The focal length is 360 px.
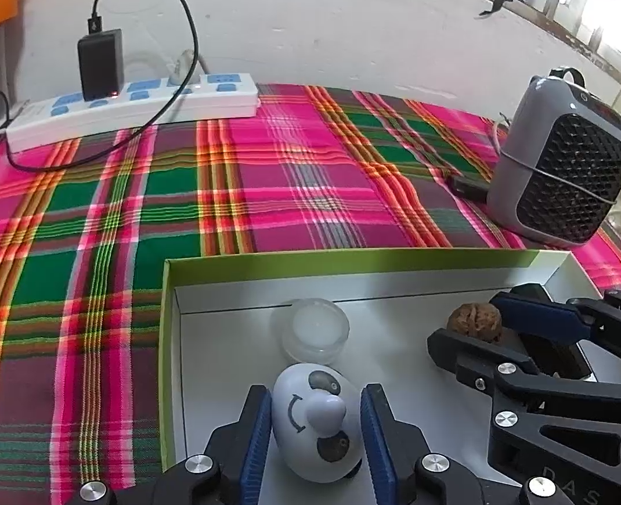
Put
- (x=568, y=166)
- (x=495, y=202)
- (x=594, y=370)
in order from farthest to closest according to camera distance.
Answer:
1. (x=495, y=202)
2. (x=568, y=166)
3. (x=594, y=370)

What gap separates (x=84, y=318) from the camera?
0.144 meters

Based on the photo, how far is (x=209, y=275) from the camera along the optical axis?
14.2cm

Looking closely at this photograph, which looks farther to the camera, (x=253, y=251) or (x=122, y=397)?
(x=253, y=251)

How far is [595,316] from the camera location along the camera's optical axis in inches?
4.90

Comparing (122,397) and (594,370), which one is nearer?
(122,397)

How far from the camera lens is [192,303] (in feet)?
0.495

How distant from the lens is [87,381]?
123 millimetres

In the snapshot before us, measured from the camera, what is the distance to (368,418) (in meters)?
0.095

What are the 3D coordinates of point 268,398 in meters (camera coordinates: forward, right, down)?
(0.107, -0.014, 0.046)

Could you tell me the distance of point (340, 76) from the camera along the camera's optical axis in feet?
1.516

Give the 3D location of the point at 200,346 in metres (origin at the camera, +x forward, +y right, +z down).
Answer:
(0.145, -0.048, 0.039)

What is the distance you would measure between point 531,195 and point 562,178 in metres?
0.028

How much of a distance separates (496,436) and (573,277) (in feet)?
0.547

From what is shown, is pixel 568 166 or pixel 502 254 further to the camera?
pixel 568 166

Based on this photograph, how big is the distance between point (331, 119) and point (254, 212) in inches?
7.16

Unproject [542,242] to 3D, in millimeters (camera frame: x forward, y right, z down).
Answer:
(255, 193, -15)

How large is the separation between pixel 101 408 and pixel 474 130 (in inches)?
19.54

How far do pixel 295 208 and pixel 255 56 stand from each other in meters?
0.317

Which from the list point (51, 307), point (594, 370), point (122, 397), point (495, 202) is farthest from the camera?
point (495, 202)

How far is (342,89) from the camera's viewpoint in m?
0.435

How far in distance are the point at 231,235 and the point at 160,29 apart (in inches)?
14.45

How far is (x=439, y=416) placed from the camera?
0.450ft
